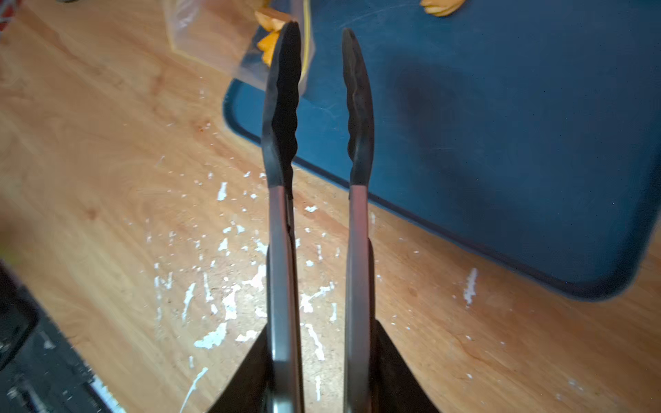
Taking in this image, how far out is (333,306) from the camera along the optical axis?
0.216 m

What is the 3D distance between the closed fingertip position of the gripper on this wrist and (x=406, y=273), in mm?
136

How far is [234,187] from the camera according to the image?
25.2 centimetres

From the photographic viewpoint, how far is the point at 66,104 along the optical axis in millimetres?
315

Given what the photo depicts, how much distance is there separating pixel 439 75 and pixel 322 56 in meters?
0.121

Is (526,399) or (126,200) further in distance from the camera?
(126,200)

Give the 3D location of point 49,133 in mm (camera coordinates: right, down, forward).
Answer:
(-371, -85, 312)

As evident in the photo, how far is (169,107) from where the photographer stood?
284 mm

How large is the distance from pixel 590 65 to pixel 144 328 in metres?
0.488

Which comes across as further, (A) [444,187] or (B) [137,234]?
(B) [137,234]

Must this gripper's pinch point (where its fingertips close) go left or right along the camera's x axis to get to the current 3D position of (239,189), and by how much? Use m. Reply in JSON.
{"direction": "left", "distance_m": 0.092}

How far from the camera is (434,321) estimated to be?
199mm

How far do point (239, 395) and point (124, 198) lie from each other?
307mm

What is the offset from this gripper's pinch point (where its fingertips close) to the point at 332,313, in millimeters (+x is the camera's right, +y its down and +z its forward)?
(8, 46, 120)

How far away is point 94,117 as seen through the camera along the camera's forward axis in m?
0.303

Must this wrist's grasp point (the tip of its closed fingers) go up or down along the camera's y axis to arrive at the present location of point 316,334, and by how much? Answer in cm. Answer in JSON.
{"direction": "down", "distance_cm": 6.5}

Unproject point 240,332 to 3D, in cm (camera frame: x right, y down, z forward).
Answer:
(-8.1, 12.1, 22.8)

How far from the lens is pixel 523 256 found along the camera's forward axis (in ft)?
0.630

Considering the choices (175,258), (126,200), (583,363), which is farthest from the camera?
(126,200)

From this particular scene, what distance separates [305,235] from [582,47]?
0.972 feet

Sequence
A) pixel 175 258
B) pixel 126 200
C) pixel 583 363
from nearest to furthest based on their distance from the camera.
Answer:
pixel 583 363, pixel 175 258, pixel 126 200

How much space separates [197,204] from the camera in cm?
25.7

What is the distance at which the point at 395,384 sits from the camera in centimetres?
6.4

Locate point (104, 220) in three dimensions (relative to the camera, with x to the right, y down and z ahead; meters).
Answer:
(-0.261, 0.021, 0.276)

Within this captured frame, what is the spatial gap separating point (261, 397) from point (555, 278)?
23.7cm

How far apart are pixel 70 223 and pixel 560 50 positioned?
552 millimetres

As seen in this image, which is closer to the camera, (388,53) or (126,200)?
(388,53)
